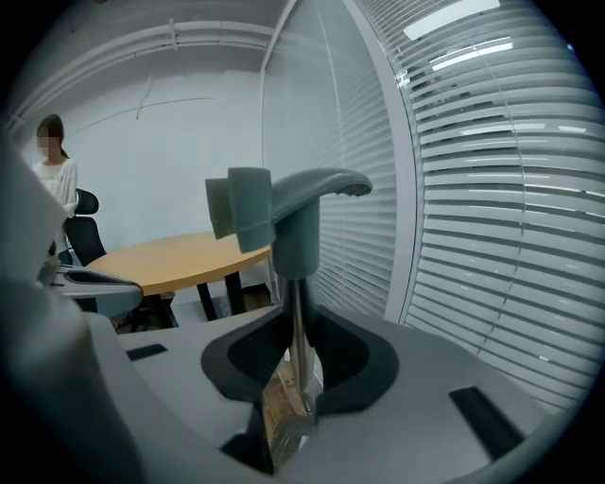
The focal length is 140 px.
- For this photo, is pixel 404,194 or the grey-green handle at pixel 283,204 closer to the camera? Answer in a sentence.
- The nearer to the camera, of pixel 404,194 and the grey-green handle at pixel 283,204, is the grey-green handle at pixel 283,204.
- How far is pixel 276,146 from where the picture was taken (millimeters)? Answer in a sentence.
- Measured from the camera, pixel 276,146 is 685mm away.
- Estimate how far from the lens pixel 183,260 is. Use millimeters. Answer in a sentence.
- Pixel 183,260 has a depth from the camera of 317mm.
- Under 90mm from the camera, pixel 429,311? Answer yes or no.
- no
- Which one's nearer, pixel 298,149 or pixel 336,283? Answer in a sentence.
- Of pixel 336,283 and pixel 298,149, the one nearer the lens is pixel 336,283.
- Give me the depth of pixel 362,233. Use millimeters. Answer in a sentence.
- The picture puts pixel 362,233 at a depth of 287mm.
